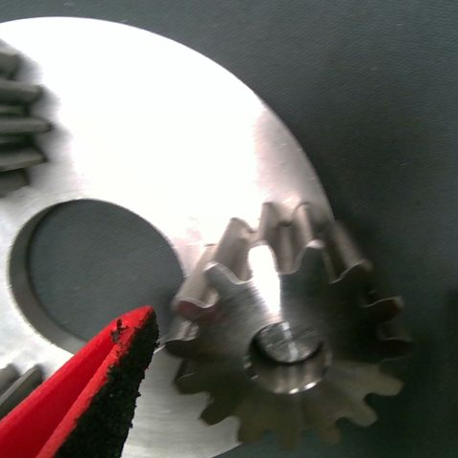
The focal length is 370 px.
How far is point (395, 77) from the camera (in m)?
0.097
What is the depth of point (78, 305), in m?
0.115
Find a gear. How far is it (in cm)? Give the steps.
Position in the image: (282, 331)
Edge pixels: (210, 394), (370, 267)
Size in the image = √((370 - 210)² + (394 - 267)²) = 204 px
Real size ≈ 4.5 cm
Depth = focal length × real size / size in the image = 370 × 4.5 / 204 = 8.2 cm
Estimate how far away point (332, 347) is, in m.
0.078
